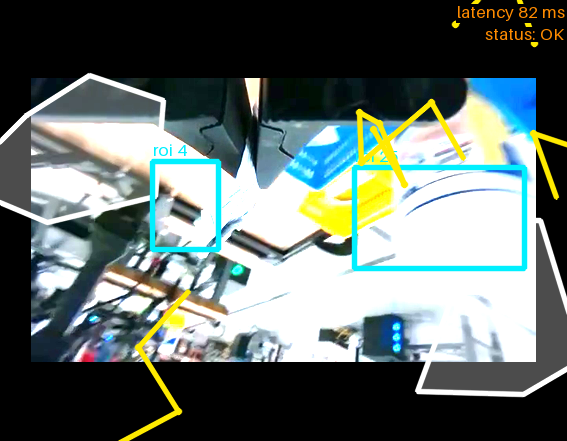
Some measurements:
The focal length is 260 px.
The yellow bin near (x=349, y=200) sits 461 millimetres from the camera.
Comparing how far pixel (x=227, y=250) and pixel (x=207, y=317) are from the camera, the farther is pixel (x=207, y=317).
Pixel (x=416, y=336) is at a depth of 3719 millimetres.
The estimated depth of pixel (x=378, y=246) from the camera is 2075 millimetres.
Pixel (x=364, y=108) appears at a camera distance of 34 millimetres.
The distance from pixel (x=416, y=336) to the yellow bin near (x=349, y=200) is 4152 millimetres.
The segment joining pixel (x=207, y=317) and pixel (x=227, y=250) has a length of 1155 millimetres.
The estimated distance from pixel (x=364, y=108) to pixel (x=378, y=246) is 2196 millimetres.
